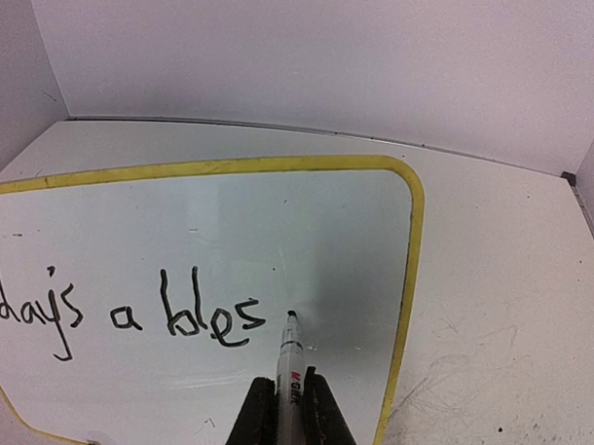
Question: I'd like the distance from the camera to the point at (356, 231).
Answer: around 14.7 cm

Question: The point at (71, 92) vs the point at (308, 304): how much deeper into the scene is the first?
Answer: around 51.3 cm

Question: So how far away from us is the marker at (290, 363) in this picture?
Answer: around 10.4 cm

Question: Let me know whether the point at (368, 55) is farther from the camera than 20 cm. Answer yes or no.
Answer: yes

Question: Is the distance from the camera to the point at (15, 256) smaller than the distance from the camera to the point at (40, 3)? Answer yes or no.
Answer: yes

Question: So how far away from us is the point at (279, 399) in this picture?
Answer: around 8.2 cm

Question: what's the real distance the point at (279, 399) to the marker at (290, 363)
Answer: around 2.2 cm

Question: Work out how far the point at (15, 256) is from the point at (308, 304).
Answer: around 16.2 cm

